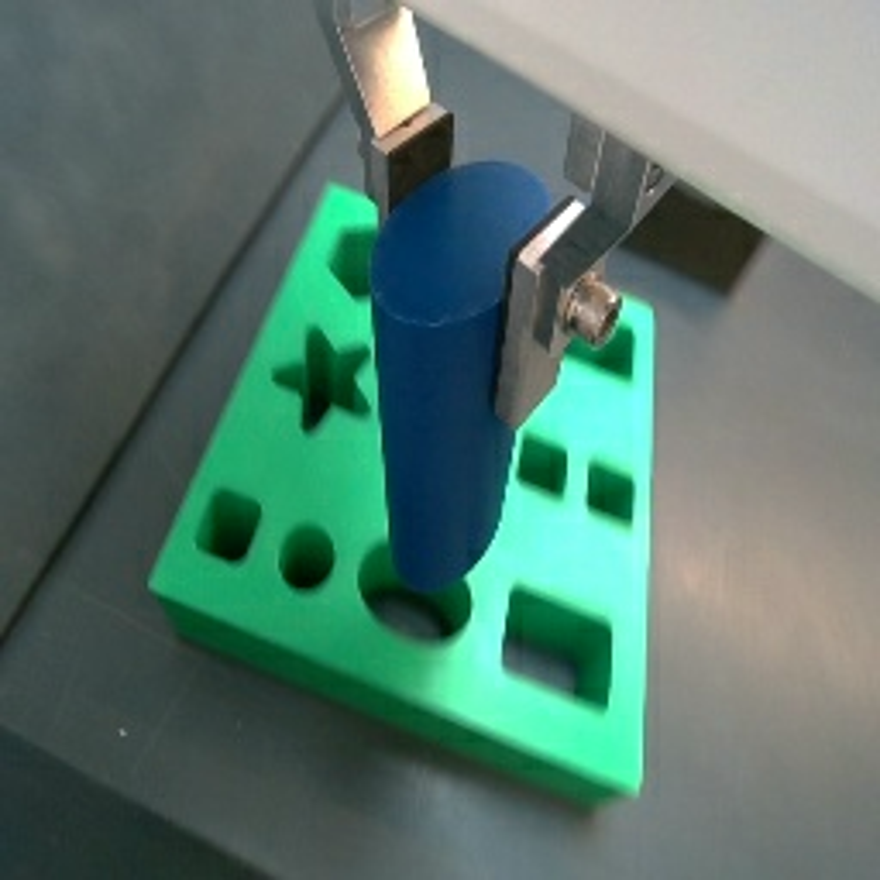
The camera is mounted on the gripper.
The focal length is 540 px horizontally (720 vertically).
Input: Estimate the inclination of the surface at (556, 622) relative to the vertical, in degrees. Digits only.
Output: 3
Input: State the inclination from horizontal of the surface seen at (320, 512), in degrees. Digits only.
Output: 0
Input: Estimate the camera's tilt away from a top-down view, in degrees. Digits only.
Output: 34
